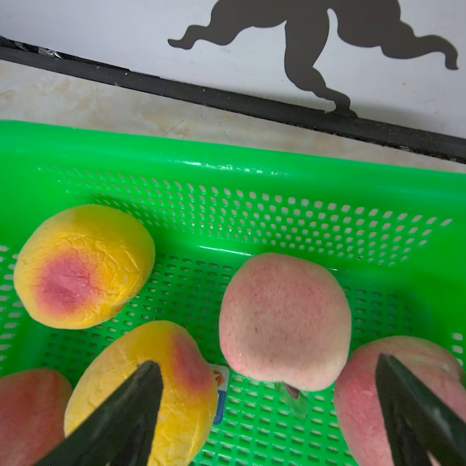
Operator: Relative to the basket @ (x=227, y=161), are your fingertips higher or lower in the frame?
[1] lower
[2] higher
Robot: [1] lower
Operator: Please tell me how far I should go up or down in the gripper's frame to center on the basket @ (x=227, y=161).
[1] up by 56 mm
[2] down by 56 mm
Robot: [1] up by 56 mm
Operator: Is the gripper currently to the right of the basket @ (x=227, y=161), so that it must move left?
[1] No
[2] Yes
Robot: [2] Yes
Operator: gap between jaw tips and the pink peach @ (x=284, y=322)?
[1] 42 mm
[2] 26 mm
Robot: [1] 42 mm
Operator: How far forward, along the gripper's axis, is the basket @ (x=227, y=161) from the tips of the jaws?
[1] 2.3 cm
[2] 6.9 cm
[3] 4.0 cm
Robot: [2] 6.9 cm
